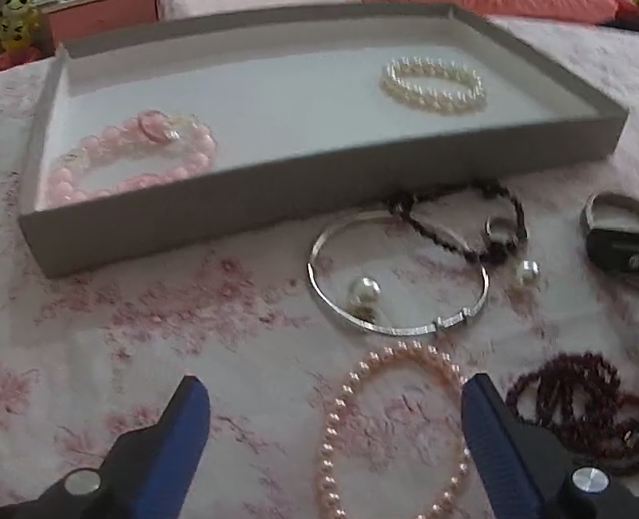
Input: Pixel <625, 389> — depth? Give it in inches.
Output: 6.1 inches
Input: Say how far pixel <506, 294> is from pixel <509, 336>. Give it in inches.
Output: 0.9 inches
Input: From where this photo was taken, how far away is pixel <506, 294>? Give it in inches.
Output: 7.4 inches
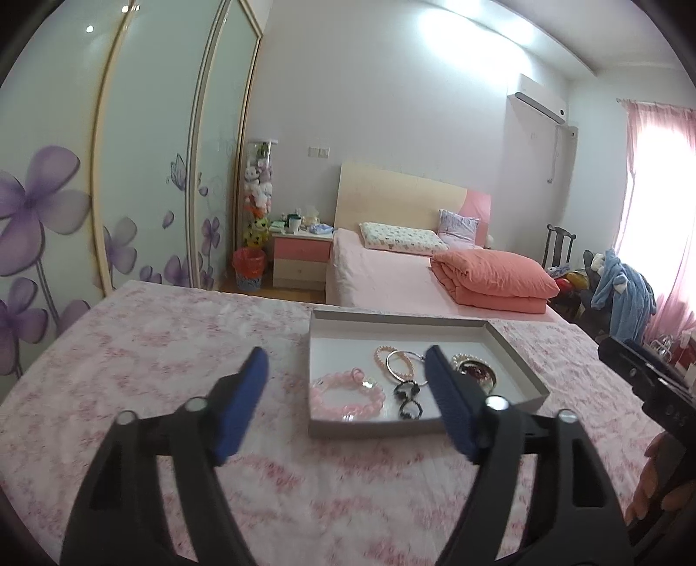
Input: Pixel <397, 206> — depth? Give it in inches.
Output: 87.7 inches
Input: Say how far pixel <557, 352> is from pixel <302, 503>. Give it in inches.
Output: 21.8 inches
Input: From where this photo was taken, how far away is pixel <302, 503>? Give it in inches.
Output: 6.6 inches
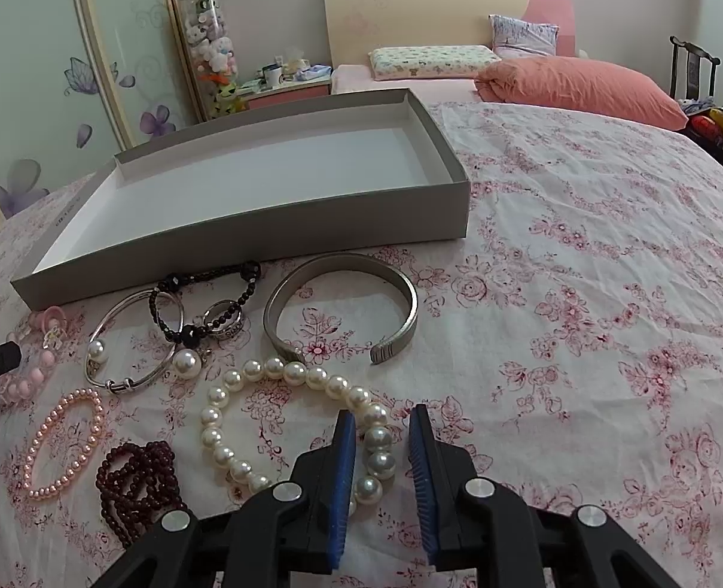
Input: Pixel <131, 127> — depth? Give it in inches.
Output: 52.6 inches
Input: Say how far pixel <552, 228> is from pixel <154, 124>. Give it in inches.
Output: 77.3 inches
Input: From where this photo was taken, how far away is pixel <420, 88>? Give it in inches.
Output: 55.1 inches
